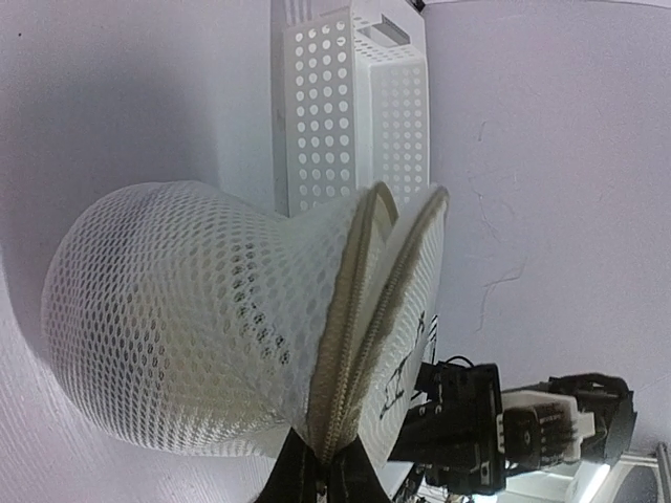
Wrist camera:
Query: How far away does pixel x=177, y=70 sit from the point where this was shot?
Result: 223 mm
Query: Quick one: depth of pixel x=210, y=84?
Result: 250 mm
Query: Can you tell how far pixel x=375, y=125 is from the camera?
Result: 477 mm
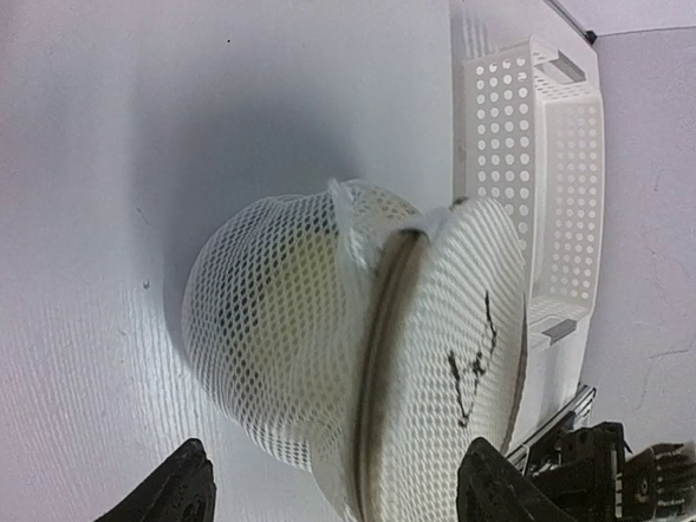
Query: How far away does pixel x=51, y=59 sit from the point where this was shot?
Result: 157 mm
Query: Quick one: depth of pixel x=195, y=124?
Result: 217 mm
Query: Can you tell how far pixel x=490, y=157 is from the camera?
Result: 346 mm
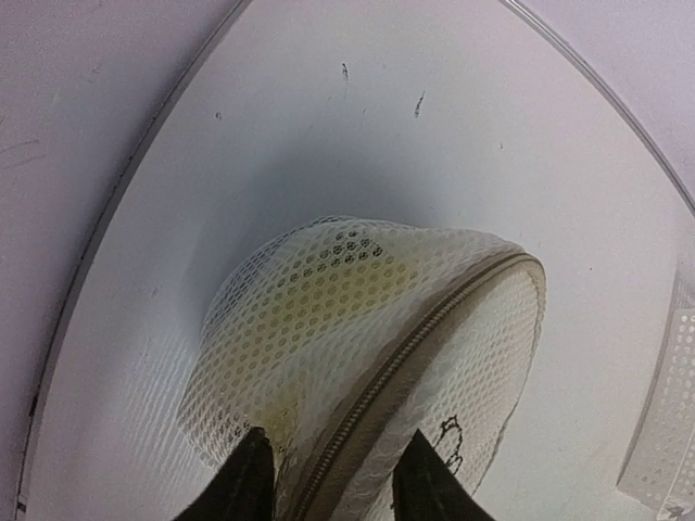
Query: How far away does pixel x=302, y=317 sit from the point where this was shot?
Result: 114 mm
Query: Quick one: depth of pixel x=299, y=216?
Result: 236 mm
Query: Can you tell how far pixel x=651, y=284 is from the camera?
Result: 352 mm
